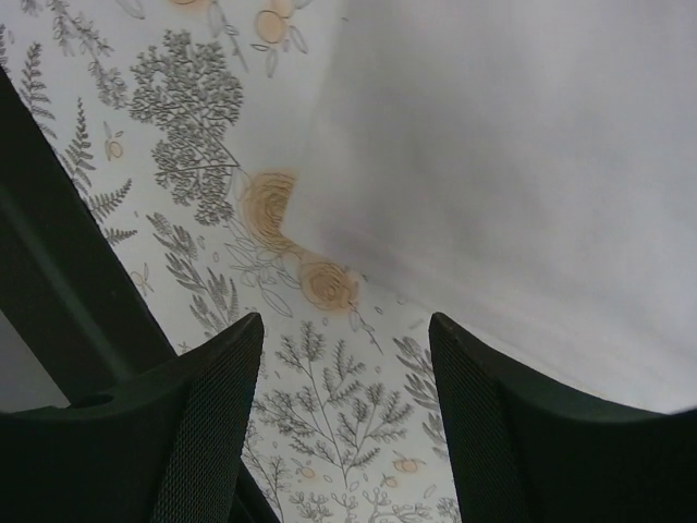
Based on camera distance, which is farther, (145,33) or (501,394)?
(145,33)

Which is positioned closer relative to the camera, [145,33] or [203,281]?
[145,33]

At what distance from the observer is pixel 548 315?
0.18 m

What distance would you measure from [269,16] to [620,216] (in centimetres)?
15.5

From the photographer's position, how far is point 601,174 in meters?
0.16

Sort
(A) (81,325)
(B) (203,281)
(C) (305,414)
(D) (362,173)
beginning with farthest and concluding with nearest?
(A) (81,325)
(C) (305,414)
(B) (203,281)
(D) (362,173)

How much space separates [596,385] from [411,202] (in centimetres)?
11.9

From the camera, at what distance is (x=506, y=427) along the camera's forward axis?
7.5 cm

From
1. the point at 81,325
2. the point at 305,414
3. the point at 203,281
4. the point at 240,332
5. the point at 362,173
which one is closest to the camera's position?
the point at 240,332

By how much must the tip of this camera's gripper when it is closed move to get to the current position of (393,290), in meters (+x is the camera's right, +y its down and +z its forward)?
(0.022, -0.008, 0.052)

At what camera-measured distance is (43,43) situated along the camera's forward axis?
0.20 metres

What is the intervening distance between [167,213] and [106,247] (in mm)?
52

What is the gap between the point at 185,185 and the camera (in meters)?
0.21

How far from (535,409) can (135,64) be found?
0.21m

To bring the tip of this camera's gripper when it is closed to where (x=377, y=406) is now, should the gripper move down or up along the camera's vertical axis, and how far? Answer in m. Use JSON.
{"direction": "down", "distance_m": 0.058}

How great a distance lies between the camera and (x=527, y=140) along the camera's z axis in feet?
0.52

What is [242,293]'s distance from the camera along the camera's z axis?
22.7 cm

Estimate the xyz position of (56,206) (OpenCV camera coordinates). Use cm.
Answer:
(-16.4, -3.4, 23.7)

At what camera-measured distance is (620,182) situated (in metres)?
0.16

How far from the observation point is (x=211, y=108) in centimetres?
18.8

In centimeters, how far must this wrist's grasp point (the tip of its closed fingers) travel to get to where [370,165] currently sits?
6.9

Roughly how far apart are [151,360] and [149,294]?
0.05 meters

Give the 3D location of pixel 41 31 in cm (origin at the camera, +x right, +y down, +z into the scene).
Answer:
(-14.1, -10.8, 19.5)

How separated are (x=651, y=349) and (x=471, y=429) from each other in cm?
12.8

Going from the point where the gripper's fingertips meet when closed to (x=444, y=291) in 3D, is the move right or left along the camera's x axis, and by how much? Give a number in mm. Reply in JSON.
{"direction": "right", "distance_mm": 45}

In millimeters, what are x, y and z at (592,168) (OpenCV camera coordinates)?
(90, -36, 156)

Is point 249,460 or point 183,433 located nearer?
point 183,433
